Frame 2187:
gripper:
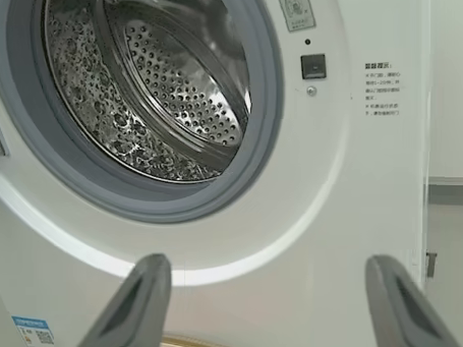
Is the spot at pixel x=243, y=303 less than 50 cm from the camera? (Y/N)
N

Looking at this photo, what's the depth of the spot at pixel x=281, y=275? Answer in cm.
56.5 cm

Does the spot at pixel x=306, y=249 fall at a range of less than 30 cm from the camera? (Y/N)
N

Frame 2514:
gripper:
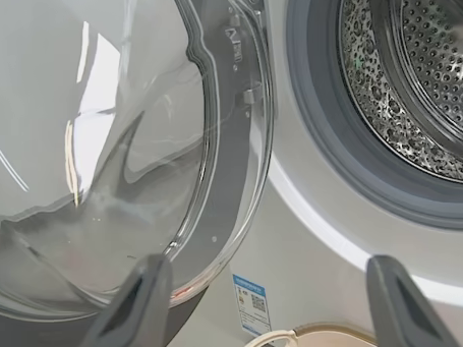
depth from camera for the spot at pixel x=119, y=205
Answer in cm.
38.4 cm

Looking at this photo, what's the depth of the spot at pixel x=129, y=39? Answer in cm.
38.5 cm

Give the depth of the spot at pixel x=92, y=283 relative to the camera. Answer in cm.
37.1 cm

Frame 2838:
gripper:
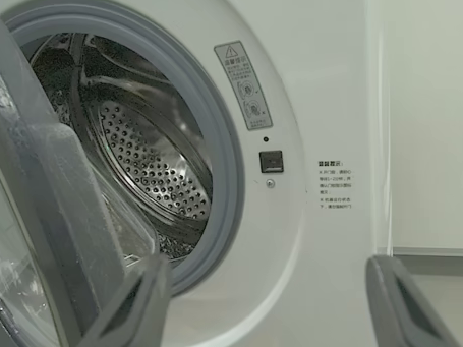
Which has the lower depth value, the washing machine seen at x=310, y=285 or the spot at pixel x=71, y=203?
The spot at pixel x=71, y=203

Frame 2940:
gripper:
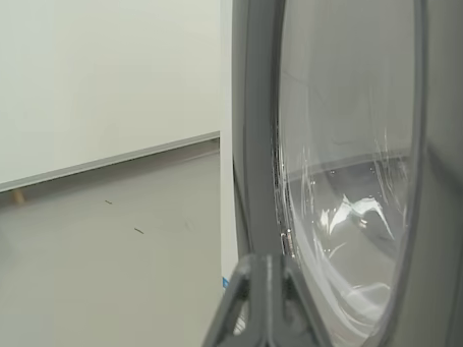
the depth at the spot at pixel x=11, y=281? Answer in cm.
104.9 cm

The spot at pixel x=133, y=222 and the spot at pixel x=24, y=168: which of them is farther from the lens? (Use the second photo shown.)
The spot at pixel x=133, y=222

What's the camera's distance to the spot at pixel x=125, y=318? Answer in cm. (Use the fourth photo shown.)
93.3 cm

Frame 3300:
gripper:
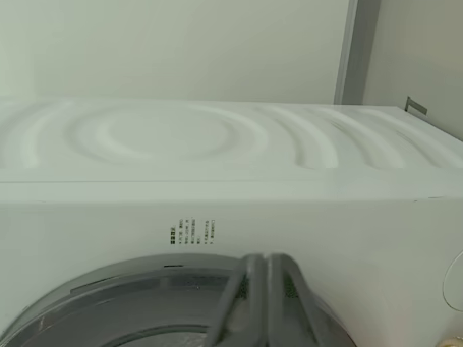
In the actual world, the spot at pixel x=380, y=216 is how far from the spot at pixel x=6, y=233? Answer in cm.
39.5 cm

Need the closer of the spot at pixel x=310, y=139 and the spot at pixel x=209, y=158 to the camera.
The spot at pixel x=209, y=158

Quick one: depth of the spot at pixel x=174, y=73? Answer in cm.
109.5 cm

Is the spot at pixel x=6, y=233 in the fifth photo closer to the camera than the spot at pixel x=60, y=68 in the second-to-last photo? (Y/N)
Y

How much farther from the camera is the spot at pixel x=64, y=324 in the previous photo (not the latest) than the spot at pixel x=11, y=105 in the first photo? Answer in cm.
32.4 cm

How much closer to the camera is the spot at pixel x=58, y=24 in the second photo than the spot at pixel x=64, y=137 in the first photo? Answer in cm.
28.4 cm

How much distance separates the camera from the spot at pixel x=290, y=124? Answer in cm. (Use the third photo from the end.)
47.7 cm

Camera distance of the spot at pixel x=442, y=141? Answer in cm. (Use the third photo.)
101.9 cm

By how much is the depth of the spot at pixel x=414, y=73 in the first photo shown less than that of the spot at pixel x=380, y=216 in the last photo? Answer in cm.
12.4 cm

